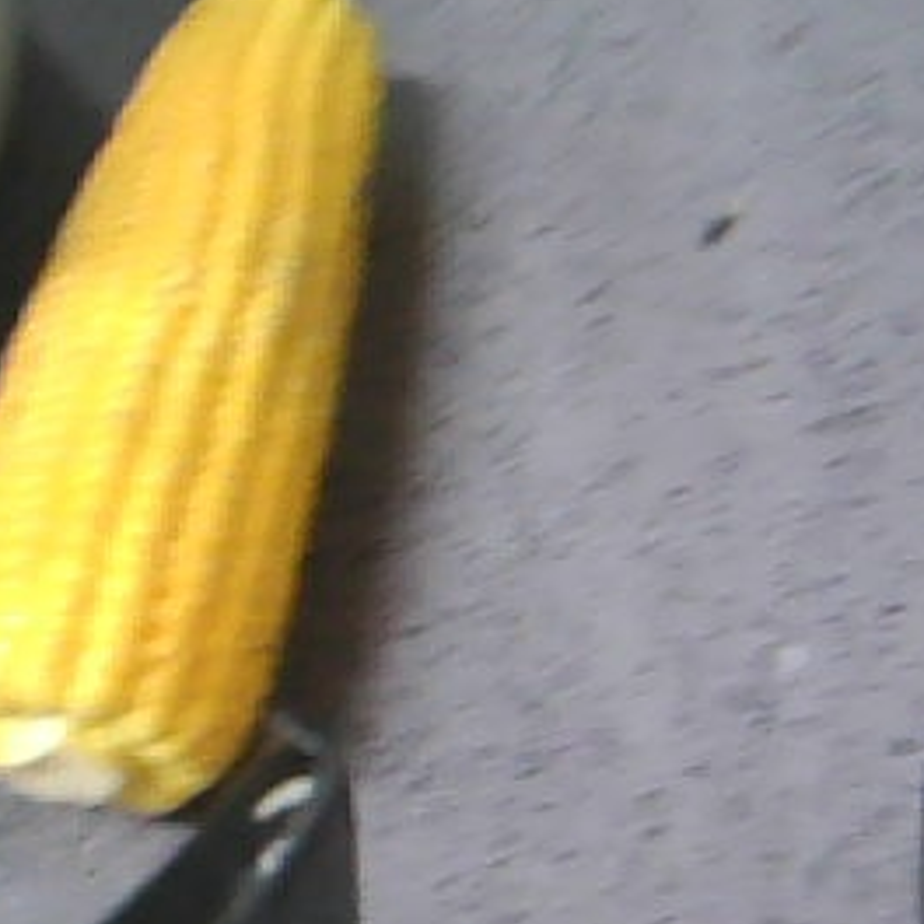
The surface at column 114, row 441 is 1.8 in above the table.
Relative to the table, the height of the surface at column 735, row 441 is 0.0 in.
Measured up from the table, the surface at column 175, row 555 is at 1.5 in.
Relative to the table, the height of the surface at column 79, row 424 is 1.8 in.
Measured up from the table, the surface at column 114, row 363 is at 1.8 in.
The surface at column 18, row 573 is 1.7 in above the table.
